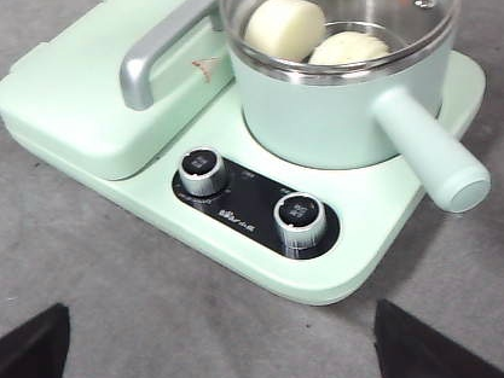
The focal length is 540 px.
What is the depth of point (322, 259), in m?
0.347
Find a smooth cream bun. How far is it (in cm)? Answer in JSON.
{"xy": [284, 25], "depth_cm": 39.7}
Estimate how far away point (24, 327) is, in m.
0.108
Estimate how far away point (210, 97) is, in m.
0.457
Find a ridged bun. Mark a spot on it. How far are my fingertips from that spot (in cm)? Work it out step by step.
Where the fingertips would meet: at (225, 319), depth ≈ 12.3 cm
Ridged bun: at (351, 48), depth ≈ 37.3 cm
Forward = object depth - fingertip depth = 37.3 - 12.3 = 25.0 cm
Right of the fingertips ≈ 8.8 cm
Down from the fingertips ≈ -12.6 cm
Total distance = √(forward² + right² + down²) = √(25.0² + 8.8² + (-12.6)²) = 29.3 cm
